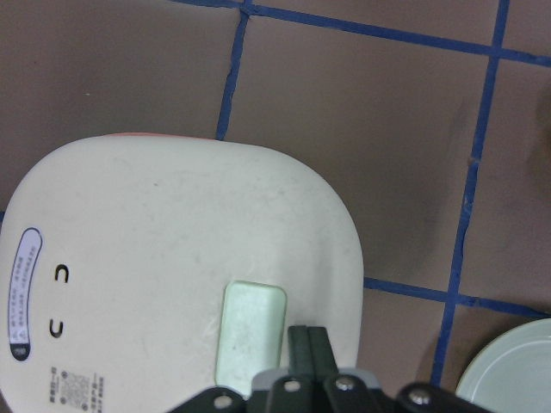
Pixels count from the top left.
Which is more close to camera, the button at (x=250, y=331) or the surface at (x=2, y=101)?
button at (x=250, y=331)
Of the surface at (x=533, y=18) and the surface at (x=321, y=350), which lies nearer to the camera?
surface at (x=321, y=350)
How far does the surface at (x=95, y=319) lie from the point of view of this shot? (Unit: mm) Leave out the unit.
206
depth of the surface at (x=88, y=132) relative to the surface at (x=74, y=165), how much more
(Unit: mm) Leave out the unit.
166
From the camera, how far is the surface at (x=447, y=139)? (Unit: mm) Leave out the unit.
383
